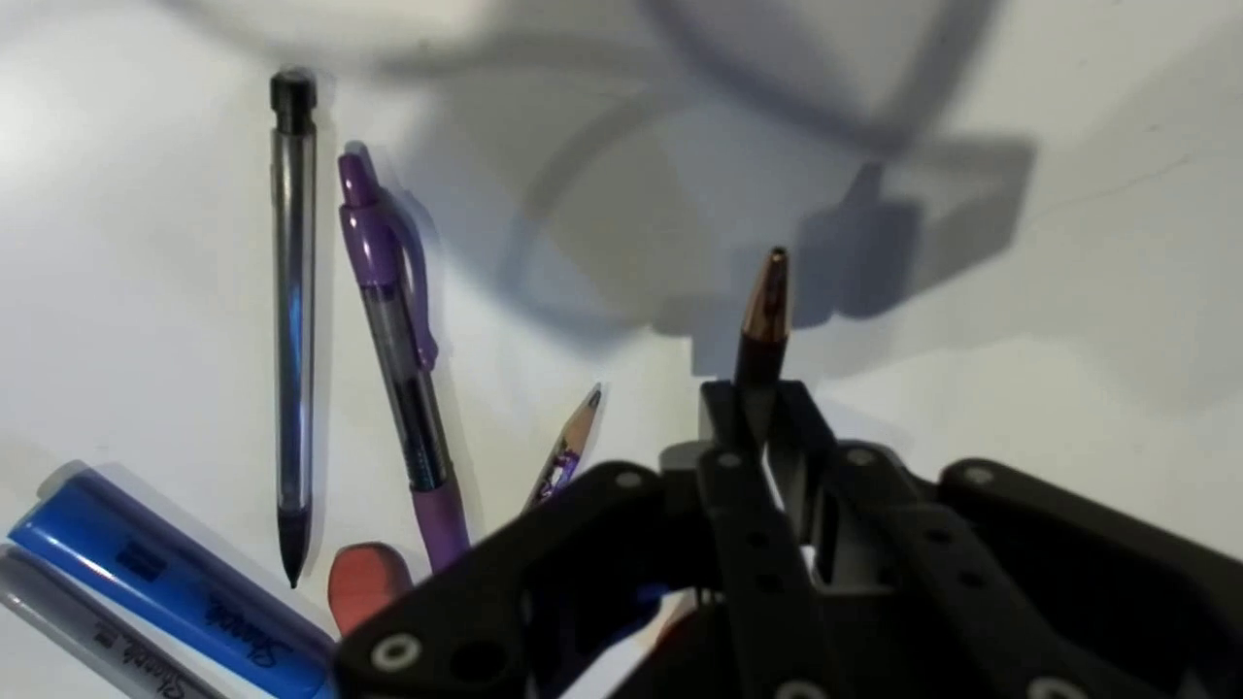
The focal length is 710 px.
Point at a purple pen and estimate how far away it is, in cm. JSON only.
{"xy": [394, 358], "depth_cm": 17.6}
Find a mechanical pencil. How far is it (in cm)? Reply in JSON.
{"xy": [295, 320], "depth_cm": 17.2}
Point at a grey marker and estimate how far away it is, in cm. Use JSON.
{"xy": [86, 620], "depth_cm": 20.6}
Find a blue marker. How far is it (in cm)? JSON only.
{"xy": [175, 582], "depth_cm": 19.5}
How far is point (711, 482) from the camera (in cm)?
12.0
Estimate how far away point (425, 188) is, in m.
0.17
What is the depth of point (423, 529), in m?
0.20
